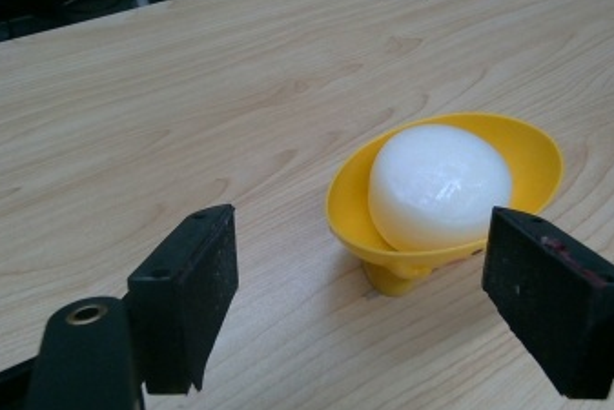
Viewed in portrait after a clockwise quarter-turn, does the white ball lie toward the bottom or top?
bottom

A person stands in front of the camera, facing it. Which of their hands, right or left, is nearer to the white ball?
left

